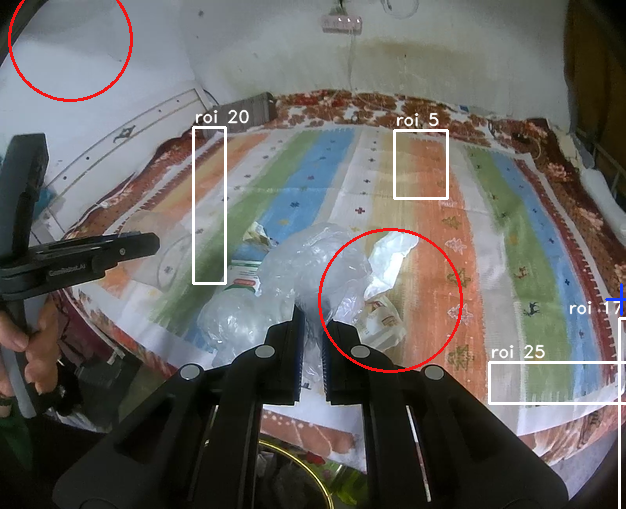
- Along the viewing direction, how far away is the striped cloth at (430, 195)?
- About 49.3 cm
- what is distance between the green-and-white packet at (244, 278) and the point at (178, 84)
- About 142.4 cm
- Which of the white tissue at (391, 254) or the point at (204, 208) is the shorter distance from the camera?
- The white tissue at (391, 254)
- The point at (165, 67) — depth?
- About 92.5 cm
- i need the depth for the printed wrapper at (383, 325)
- About 25.6 cm
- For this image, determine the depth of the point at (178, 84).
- About 104.6 cm
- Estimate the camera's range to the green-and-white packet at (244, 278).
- About 36.2 cm
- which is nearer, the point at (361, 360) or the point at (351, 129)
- The point at (361, 360)
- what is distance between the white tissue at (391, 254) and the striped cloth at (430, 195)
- About 22.7 cm
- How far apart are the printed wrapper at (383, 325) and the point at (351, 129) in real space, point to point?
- About 76.5 cm
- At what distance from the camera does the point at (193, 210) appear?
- About 57.3 cm
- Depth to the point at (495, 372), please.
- About 21.8 cm
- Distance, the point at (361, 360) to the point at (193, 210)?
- About 61.0 cm
